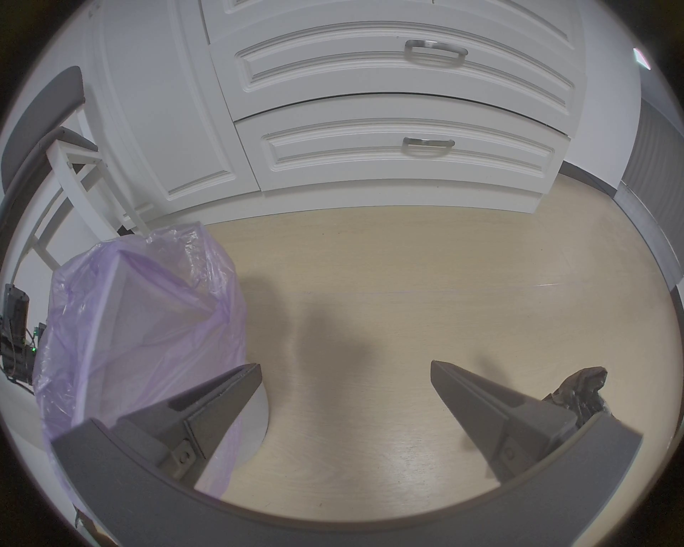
Prompt: Okay, the spot at pixel x=297, y=423 versus the spot at pixel x=384, y=134: which one's closer to the camera? Format: JSON
Response: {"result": "spot at pixel x=297, y=423"}

Prompt: Quick one: depth of the spot at pixel x=326, y=125, in mm? No need to be exact. Format: JSON
Response: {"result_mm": 305}

Prompt: I'm wondering how far the spot at pixel x=351, y=126 is from the spot at pixel x=297, y=423. In mm, please. No need to be exact. Format: JSON
Response: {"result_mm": 507}

Prompt: What's the range from the camera to the spot at pixel x=325, y=272, in mm? No need to be exact. Format: JSON
Response: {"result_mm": 354}

